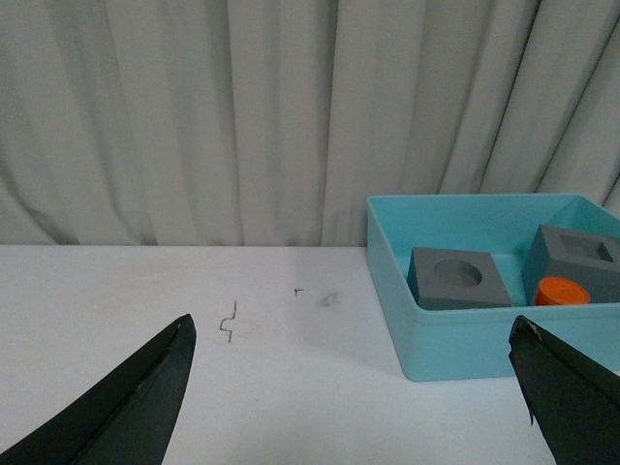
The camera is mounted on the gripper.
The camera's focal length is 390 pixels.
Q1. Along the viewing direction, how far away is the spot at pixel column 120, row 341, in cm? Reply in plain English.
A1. The range from the camera to the spot at pixel column 120, row 341 is 44.4 centimeters.

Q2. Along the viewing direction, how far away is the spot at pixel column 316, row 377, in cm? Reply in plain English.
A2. The range from the camera to the spot at pixel column 316, row 377 is 40.3 centimeters.

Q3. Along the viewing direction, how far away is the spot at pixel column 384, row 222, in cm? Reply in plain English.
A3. The range from the camera to the spot at pixel column 384, row 222 is 55.3 centimeters.

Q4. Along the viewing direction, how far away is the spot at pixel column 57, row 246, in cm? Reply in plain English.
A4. The range from the camera to the spot at pixel column 57, row 246 is 61.0 centimeters.

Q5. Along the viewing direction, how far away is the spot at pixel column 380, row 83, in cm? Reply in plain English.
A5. The range from the camera to the spot at pixel column 380, row 83 is 46.0 centimeters.

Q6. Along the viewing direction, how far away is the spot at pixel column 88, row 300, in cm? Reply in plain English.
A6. The range from the camera to the spot at pixel column 88, row 300 is 50.2 centimeters.

